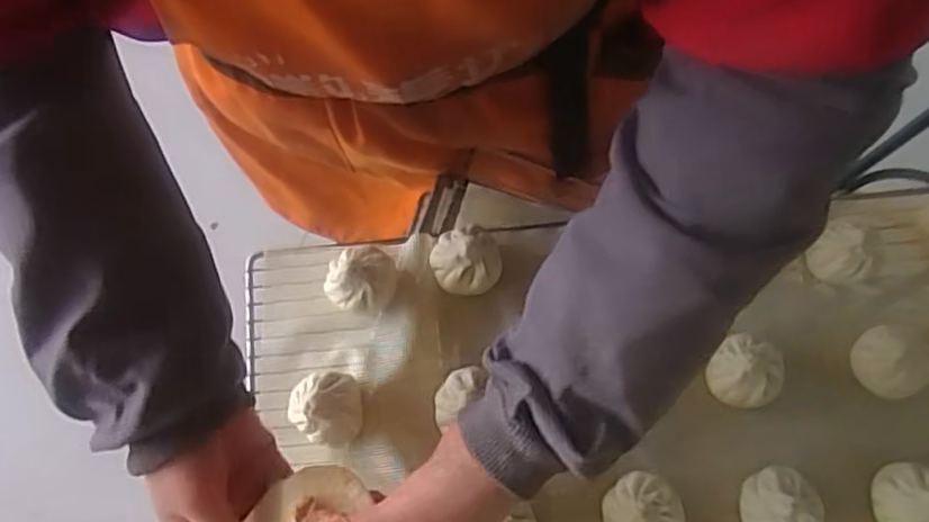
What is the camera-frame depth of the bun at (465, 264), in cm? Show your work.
Opposite edges: (429, 261), (502, 261)
Physical size across the view ≈ 5.7 cm
Apparent size = 502 - 429 = 73 px
Focal length ≈ 730 px
Distance from the camera = focal length * physical size / apparent size = 730 * 5.7 / 73 = 57.0 cm
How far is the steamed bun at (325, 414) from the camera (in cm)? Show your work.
Opposite edges: (328, 371), (328, 447)
Physical size across the view ≈ 5.5 cm
Apparent size = 447 - 371 = 76 px
Distance from the camera = focal length * physical size / apparent size = 730 * 5.5 / 76 = 52.8 cm
